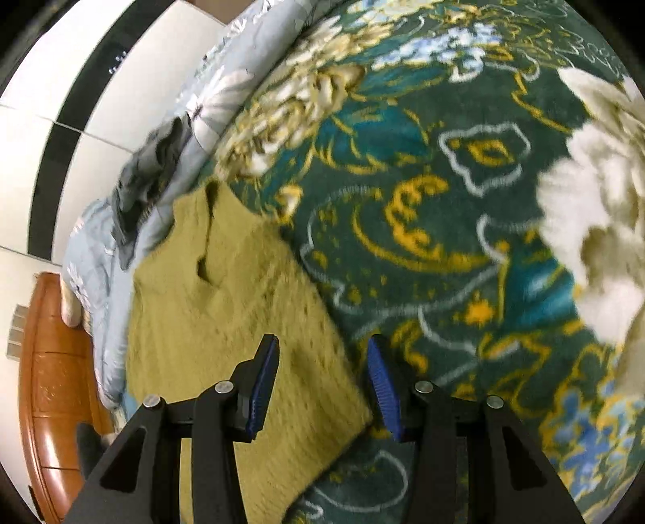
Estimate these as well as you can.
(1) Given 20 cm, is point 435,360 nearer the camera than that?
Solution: Yes
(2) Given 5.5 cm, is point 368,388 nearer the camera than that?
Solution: No
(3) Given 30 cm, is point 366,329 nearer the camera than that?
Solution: Yes
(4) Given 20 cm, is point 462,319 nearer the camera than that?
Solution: Yes
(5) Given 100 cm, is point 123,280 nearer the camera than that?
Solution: Yes
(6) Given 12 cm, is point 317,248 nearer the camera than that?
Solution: No
